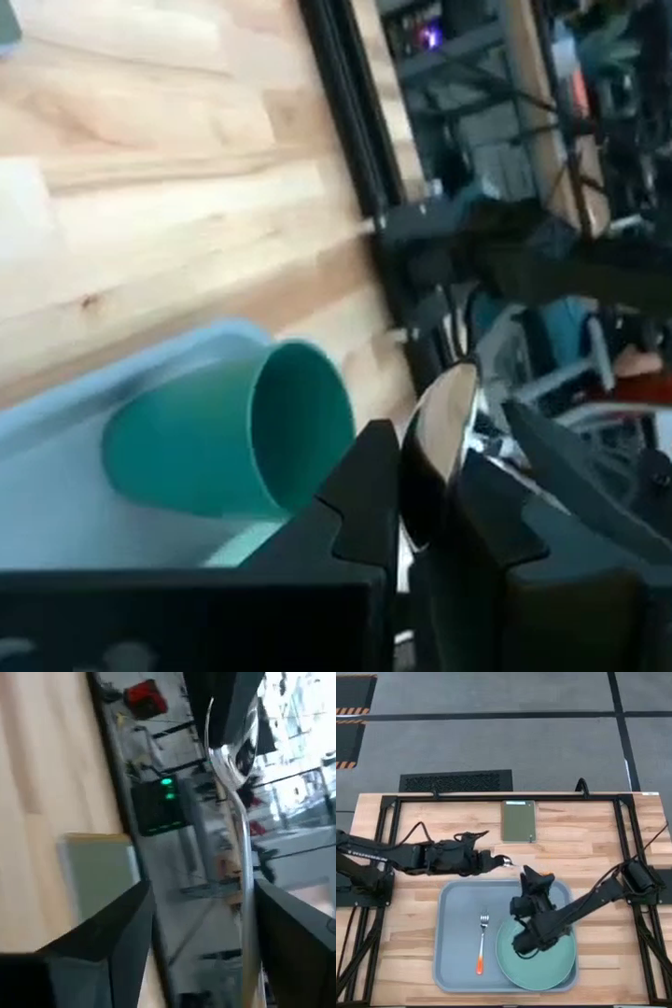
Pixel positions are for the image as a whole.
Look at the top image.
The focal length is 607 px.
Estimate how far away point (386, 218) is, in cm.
57.5
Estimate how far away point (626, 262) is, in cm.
44.2
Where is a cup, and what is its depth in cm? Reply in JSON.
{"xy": [234, 442], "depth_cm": 24.1}
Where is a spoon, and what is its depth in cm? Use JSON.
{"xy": [439, 434], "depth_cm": 8.9}
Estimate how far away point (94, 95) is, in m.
0.33
